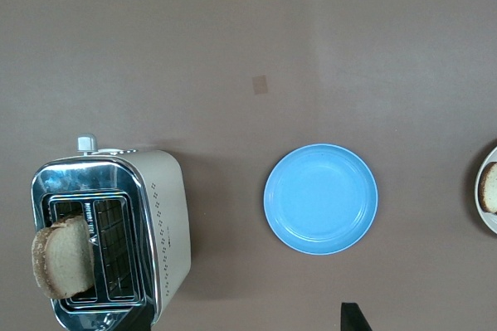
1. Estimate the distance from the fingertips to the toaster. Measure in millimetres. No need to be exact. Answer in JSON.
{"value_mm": 297}
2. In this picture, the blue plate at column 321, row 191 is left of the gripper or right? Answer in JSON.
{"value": "right"}
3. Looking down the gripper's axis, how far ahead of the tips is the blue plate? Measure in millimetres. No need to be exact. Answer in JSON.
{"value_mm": 414}
